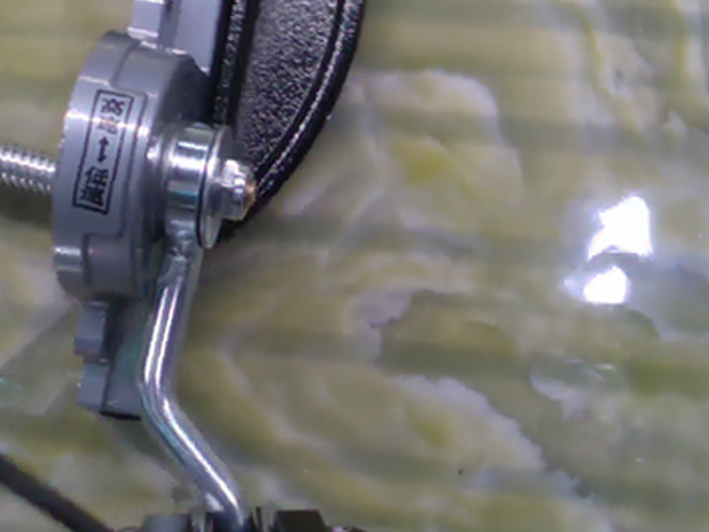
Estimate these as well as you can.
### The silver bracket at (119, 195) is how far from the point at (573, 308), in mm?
About 165 mm, straight-line.

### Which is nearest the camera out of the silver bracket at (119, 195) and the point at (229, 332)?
Going with the silver bracket at (119, 195).

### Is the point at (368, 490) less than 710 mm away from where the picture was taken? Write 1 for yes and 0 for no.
1

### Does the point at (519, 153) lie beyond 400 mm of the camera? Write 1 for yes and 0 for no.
0

